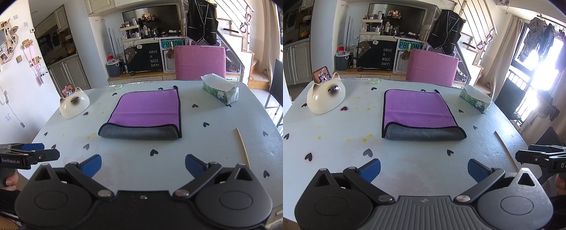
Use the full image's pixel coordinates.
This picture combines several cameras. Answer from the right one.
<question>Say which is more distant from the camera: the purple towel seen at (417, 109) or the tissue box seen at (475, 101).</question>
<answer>tissue box</answer>
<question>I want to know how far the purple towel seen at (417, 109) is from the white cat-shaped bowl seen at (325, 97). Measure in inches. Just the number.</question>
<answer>13.9</answer>
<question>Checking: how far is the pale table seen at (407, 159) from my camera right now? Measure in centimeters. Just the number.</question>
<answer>34.8</answer>
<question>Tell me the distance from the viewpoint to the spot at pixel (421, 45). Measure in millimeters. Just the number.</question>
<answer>1647</answer>
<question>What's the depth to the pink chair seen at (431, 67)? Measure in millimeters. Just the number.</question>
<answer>1718</answer>
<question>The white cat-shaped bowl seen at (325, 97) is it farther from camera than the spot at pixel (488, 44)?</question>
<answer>No.</answer>
